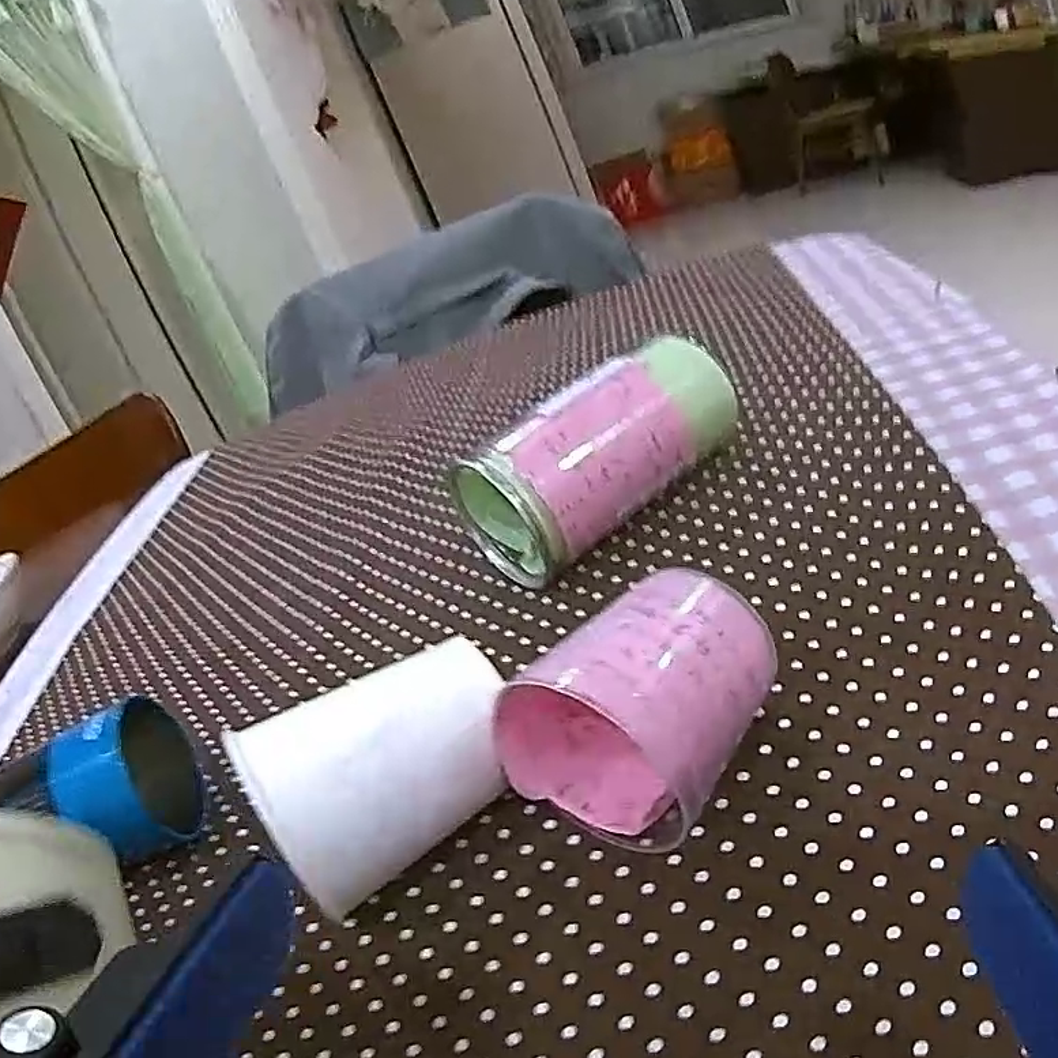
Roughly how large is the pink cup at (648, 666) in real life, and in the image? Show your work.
Physical span ≈ 8.7 cm
Edge pixels: (568, 815), (699, 575)
Apparent span = sqrt((699 - 568)^2 + (815 - 575)^2) = 273 px
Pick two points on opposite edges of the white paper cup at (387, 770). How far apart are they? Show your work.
Physical span ≈ 5.9 cm
Edge pixels: (350, 684), (423, 854)
Apparent span = sqrt((423 - 350)^2 + (854 - 684)^2) = 185 px
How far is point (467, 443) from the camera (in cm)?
55.8
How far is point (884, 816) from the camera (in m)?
0.228
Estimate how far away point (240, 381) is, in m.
2.264
